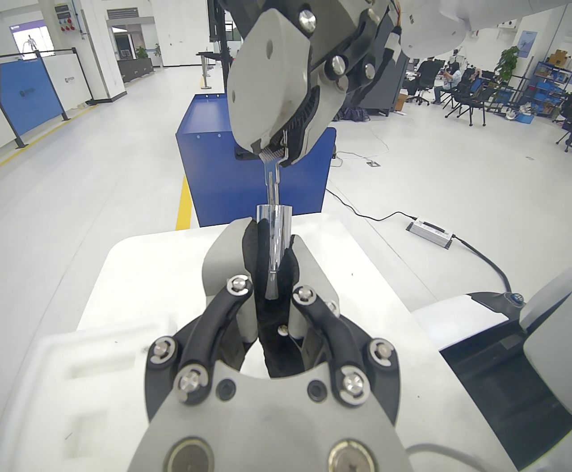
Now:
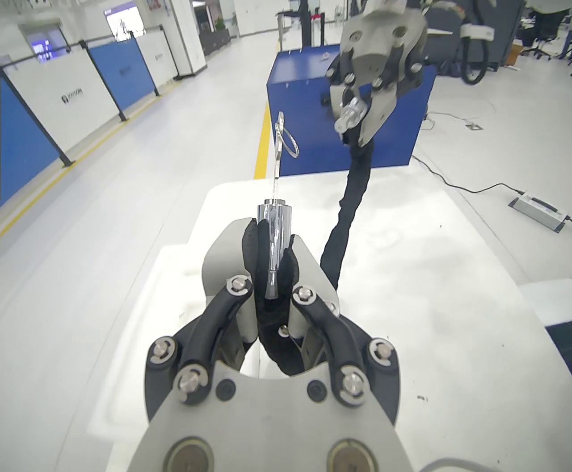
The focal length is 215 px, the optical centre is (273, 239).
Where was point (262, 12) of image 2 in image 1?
[187, 47]
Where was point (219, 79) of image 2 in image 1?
[140, 107]
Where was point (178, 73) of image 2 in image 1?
[93, 97]
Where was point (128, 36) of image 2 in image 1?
[34, 56]
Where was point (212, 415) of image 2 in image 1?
on the gripper
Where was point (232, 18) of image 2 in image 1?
[155, 49]
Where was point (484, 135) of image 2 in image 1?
[382, 170]
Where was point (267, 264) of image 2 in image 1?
moved
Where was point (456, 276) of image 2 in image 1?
[369, 326]
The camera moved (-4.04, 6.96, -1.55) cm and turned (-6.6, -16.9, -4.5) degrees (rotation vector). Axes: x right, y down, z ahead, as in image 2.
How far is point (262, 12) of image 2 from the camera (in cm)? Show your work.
Match in image 1: (187, 47)
Lens distortion: too large to triangulate
Depth by eye ≈ 539.5 cm
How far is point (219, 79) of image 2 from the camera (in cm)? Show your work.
Match in image 1: (140, 107)
Lens distortion: too large to triangulate
Depth by eye ≈ 445.1 cm
